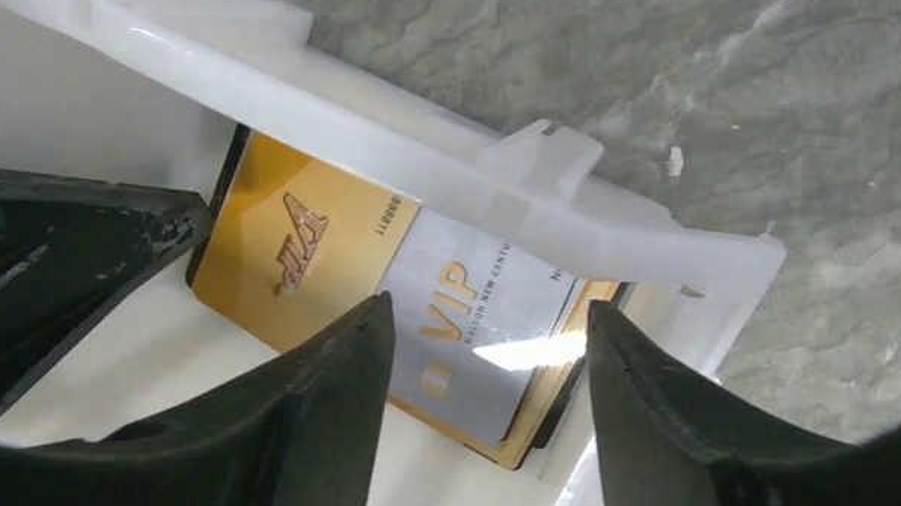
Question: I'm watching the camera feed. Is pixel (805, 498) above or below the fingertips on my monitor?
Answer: below

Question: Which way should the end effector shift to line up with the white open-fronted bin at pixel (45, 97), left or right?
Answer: left

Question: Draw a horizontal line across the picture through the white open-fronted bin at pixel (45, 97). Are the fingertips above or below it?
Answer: below

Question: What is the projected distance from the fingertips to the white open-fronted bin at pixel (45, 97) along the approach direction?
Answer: 3.8cm

